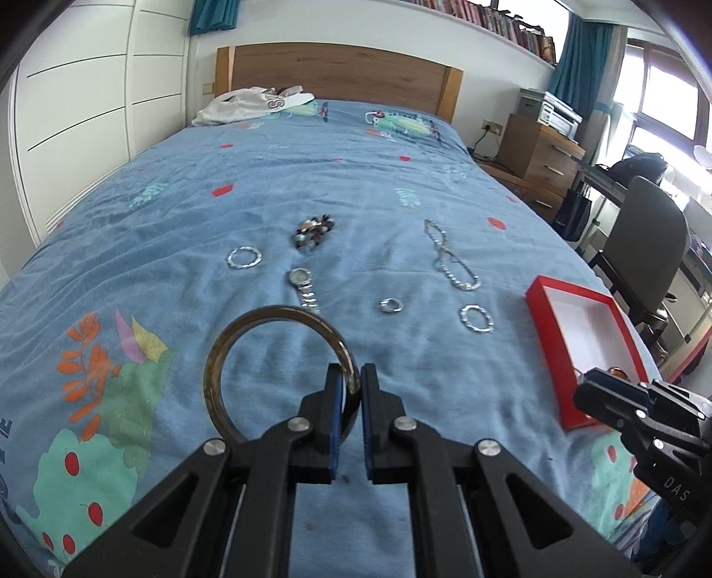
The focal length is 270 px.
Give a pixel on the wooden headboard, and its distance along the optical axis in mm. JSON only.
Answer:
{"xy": [338, 71], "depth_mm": 1212}

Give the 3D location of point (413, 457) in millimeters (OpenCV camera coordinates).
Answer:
(17, 44, 66)

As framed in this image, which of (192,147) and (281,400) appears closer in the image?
(281,400)

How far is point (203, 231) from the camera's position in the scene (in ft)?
1.049

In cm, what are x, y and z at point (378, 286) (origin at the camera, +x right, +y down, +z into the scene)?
(2.8, -1.4, 29.6)

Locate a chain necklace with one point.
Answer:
(450,262)

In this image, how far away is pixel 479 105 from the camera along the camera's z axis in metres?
1.375

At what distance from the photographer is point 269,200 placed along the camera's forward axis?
15.84 inches

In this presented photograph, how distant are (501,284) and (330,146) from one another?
632mm

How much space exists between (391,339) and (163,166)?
2.330 feet

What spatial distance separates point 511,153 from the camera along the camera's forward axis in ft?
4.809

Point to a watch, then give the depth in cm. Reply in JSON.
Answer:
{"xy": [304, 287], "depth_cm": 28.3}

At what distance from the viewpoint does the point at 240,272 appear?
28.2 cm

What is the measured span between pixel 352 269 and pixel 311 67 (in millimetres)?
1633

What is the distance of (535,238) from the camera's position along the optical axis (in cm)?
49.9

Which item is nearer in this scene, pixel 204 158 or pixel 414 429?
pixel 414 429

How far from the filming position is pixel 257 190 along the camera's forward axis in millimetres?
424

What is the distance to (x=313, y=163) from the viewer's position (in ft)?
1.842

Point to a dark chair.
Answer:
(645, 253)

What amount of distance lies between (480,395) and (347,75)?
1758 mm

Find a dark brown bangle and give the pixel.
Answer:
(247, 324)

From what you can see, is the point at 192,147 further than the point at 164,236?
Yes

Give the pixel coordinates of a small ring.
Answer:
(392,305)
